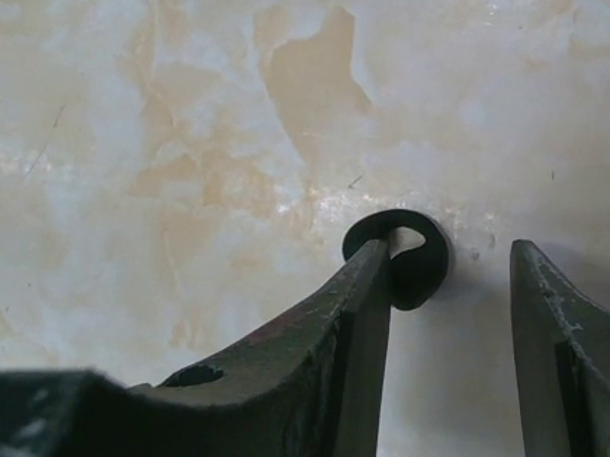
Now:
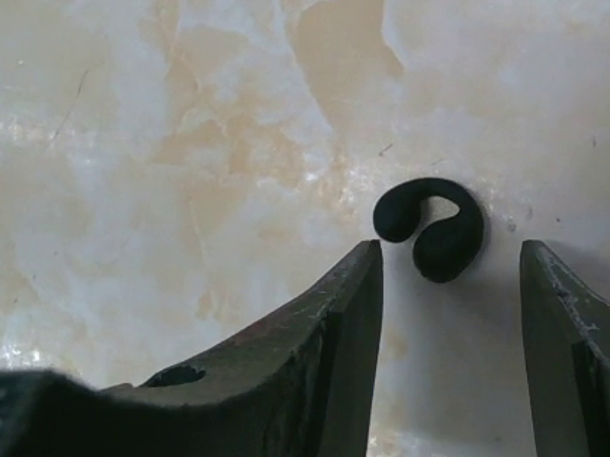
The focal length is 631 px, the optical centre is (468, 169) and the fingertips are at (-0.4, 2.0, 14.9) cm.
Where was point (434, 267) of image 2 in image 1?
[403, 294]
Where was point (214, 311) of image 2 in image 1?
[187, 339]
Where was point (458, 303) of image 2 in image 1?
[427, 325]
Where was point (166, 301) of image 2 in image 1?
[139, 330]
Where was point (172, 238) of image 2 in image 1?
[146, 269]
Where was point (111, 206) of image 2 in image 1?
[85, 238]
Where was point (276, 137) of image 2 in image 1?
[249, 170]
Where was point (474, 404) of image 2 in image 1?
[444, 423]
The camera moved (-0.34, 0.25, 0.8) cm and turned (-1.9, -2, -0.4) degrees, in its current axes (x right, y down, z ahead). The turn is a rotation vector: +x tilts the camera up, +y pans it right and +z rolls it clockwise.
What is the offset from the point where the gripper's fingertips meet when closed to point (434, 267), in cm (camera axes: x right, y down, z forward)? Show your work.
Same point in image 1: (403, 294)
Lens distortion: small, but there's too little parallax to triangulate reliably
Depth by eye ~ 15.0 cm
Right of the camera = (x - centre x) * depth / focal length = (434 - 468) * 15.0 / 631 = -0.8 cm
Down from the camera = (y - centre y) * depth / focal length = (267 - 169) * 15.0 / 631 = 2.3 cm
From the fingertips = (right, down, depth) - fingertips = (-0.8, 2.3, 15.0) - (-0.4, 2.0, 14.9) = (-0.4, 0.3, 0.1) cm
Between the fingers? yes
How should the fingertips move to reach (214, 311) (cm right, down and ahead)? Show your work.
Same point in image 1: (187, 339)
Lens distortion: small
Corrected for the turn = (187, 339) rotated by (1.9, 2, 0.4) degrees = (214, 313)
Shift in y = 313 - 311 = 2 px, too small to triangulate
Depth by eye ~ 16.8 cm
Right of the camera = (x - centre x) * depth / focal length = (214 - 468) * 16.8 / 631 = -6.8 cm
Down from the camera = (y - centre y) * depth / focal length = (311 - 169) * 16.8 / 631 = 3.8 cm
From the fingertips = (right, down, depth) - fingertips = (-6.8, 3.8, 16.8) - (-0.4, 2.0, 14.9) = (-6.4, 1.8, 1.9) cm
Between the fingers? no
